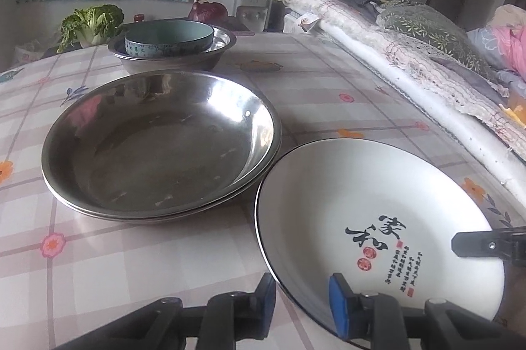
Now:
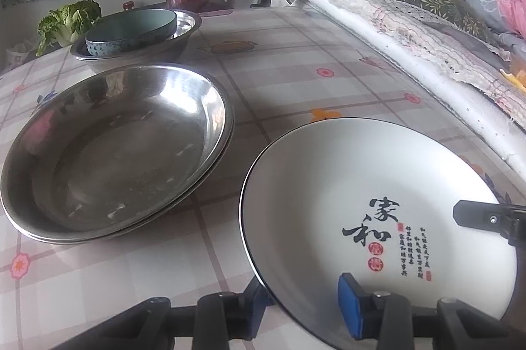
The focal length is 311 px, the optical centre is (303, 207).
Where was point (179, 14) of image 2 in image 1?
[214, 30]
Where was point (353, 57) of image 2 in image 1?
[368, 85]
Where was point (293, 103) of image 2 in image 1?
[321, 122]
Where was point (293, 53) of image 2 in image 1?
[316, 78]
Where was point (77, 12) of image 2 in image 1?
[103, 15]
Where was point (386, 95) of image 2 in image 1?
[399, 122]
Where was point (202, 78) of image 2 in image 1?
[248, 91]
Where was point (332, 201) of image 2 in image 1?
[366, 205]
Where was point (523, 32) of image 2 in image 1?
[520, 70]
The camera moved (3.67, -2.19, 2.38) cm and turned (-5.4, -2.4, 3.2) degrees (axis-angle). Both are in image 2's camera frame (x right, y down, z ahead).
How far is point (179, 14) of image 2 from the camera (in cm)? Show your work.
Same point in image 1: (214, 30)
Lens distortion: too large to triangulate
Estimated depth ≈ 34.0 cm
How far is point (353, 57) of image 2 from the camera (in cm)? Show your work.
Same point in image 1: (368, 85)
Lens distortion: too large to triangulate
Estimated depth ≈ 39.3 cm
